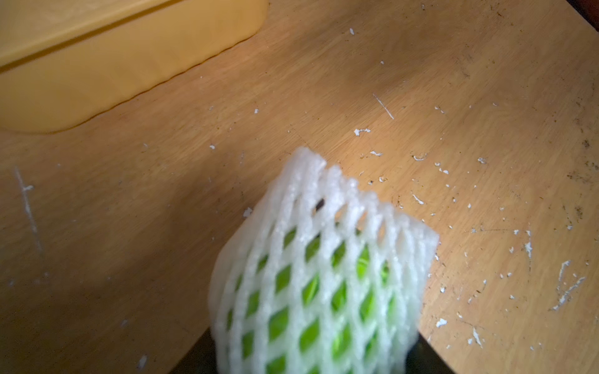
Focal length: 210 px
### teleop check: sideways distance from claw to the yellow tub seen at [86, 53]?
Just about 11.4 cm left.

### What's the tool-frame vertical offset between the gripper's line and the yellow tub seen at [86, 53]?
9.8 cm up in the tool frame.

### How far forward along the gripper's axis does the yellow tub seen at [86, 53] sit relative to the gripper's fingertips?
The yellow tub seen at [86, 53] is 6.4 cm ahead.

